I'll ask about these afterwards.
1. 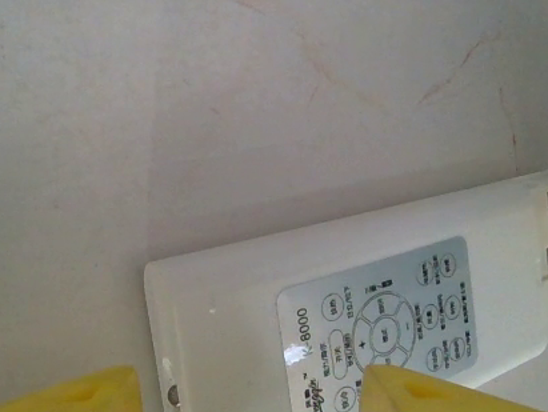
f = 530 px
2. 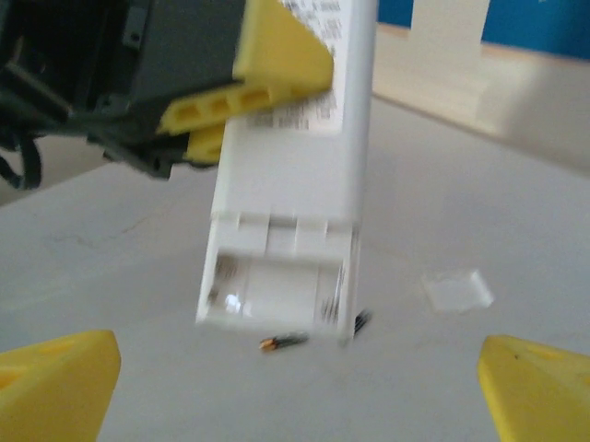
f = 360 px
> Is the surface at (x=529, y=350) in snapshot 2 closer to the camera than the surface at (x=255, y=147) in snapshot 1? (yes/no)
yes
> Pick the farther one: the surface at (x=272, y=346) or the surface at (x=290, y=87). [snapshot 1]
the surface at (x=290, y=87)
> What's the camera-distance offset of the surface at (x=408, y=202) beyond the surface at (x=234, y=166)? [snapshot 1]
~3 cm
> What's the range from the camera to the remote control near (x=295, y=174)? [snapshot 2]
~13 cm
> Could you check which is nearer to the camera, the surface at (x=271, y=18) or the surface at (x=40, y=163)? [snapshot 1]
the surface at (x=40, y=163)
